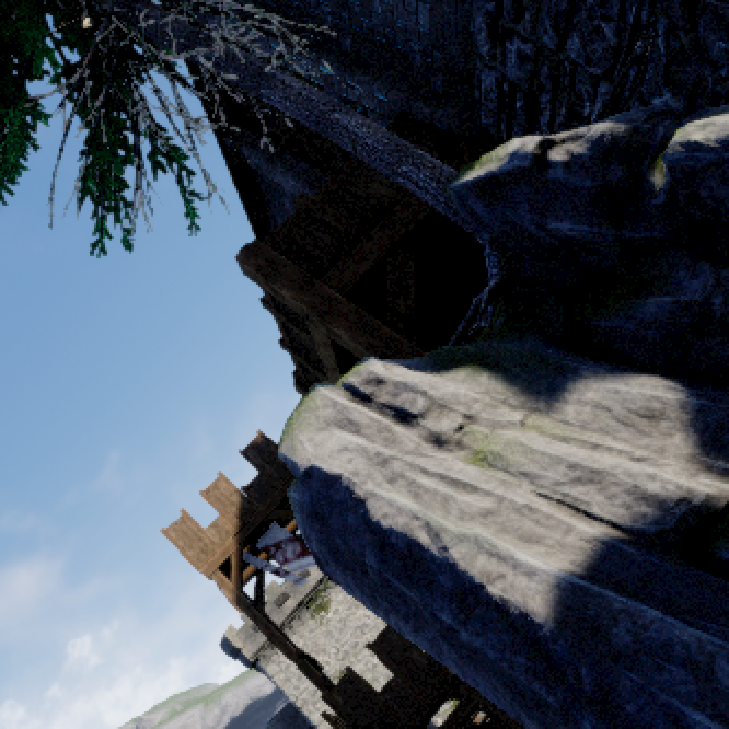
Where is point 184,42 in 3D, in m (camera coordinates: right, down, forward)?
(-1.51, -2.64, 5.73)

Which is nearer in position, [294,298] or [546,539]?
[546,539]

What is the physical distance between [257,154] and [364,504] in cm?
1081

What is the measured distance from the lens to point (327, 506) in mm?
3622

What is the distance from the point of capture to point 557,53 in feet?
21.6

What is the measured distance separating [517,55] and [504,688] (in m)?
5.93

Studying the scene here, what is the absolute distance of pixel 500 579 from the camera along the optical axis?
106 inches

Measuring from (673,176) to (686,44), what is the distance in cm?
321

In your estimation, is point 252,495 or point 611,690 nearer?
point 611,690

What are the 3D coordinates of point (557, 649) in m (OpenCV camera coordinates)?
(0.66, 0.99, 2.47)

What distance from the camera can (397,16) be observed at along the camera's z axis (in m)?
8.39

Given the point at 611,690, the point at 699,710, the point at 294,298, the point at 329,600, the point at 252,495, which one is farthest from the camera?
the point at 329,600

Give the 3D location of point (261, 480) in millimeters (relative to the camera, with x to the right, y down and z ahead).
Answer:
(-3828, 4229, 24997)

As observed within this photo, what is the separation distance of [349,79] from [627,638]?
8279 millimetres

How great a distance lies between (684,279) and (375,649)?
20623 mm

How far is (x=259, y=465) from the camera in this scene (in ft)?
83.0

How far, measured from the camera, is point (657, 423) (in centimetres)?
309

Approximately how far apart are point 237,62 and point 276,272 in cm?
254

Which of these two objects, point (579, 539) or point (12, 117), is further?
point (12, 117)

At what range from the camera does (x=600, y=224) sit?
3.54 metres

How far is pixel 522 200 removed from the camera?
12.3ft

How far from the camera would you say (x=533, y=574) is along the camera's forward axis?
2612 mm

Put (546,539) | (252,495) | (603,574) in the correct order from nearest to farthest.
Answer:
(603,574) < (546,539) < (252,495)
